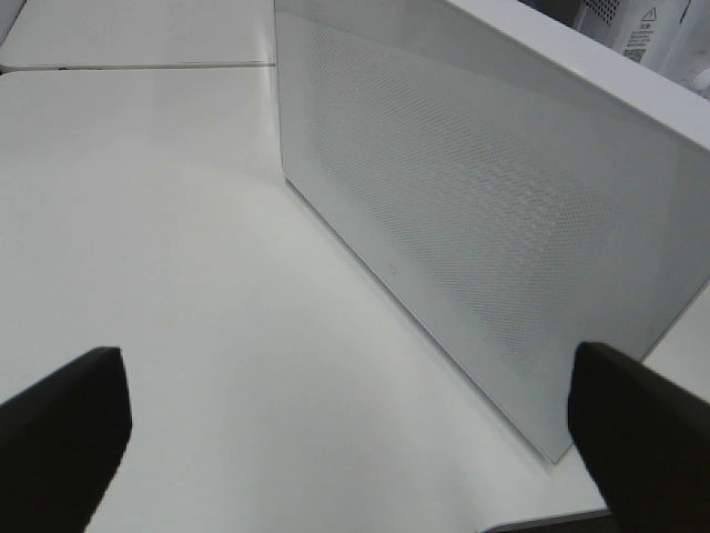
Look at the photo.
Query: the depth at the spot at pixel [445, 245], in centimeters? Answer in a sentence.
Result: It's 35 cm away.
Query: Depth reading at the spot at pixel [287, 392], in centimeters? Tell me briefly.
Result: Approximately 39 cm.
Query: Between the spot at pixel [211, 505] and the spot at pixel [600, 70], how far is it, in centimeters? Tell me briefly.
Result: Estimated: 32 cm.
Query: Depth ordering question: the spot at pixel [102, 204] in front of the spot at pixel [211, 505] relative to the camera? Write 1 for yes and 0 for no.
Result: 0
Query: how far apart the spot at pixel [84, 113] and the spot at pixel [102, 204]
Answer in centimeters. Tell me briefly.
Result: Roughly 15 cm.
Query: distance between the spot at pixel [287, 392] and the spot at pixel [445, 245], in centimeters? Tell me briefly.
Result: Close to 15 cm.
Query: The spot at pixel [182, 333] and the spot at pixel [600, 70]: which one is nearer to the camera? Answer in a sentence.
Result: The spot at pixel [600, 70] is closer to the camera.
